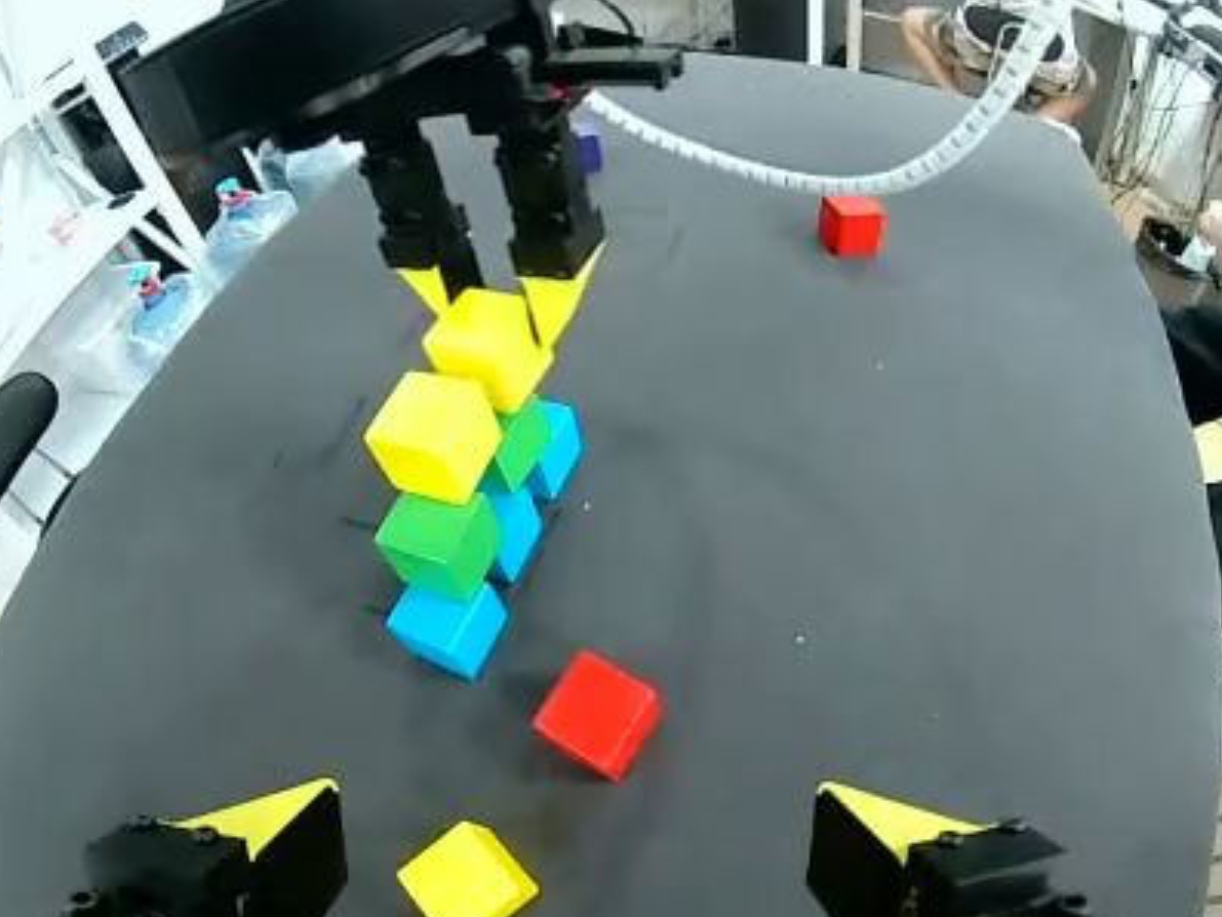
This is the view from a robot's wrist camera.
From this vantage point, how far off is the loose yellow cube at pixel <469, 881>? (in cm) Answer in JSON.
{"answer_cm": 18.4}
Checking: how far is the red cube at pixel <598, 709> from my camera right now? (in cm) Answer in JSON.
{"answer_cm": 20.7}
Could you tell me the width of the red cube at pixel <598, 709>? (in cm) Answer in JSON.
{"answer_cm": 3.6}
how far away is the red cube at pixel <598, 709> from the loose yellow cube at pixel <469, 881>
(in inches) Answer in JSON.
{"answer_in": 2.8}
